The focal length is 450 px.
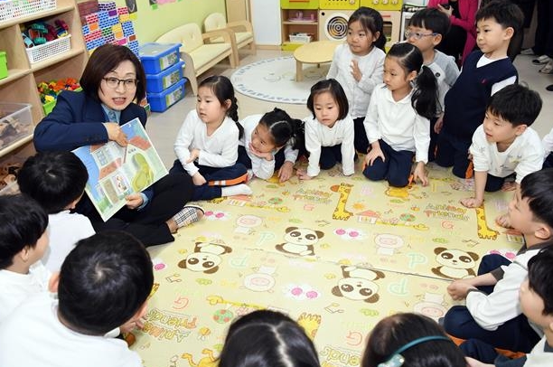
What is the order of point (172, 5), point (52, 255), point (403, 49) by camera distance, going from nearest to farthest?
point (52, 255) → point (403, 49) → point (172, 5)

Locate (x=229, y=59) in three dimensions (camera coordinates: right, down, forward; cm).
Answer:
(-49, -131, 471)

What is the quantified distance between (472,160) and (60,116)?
2014mm

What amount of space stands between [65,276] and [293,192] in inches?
60.4

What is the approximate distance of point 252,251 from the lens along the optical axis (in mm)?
1938

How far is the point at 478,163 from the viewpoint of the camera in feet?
7.04

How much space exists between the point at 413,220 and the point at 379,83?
96cm

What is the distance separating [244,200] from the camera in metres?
2.33

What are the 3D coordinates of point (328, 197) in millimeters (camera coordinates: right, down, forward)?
(270, 73, 2328)

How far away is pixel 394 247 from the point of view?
193 centimetres

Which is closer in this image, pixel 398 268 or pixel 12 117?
pixel 398 268

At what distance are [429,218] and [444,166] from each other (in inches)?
23.3

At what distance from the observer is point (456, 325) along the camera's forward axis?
4.76ft

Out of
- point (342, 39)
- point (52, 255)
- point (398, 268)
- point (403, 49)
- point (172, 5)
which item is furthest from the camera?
point (342, 39)

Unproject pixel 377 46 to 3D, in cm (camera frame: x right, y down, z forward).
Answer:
(63, -85, 277)

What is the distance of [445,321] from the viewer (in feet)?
4.92

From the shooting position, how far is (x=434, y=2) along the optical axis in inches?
138

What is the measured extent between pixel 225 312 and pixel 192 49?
132 inches

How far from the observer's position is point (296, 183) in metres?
2.48

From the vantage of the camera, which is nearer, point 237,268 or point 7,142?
point 237,268

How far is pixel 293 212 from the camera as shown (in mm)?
2210

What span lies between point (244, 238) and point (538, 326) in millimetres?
1178
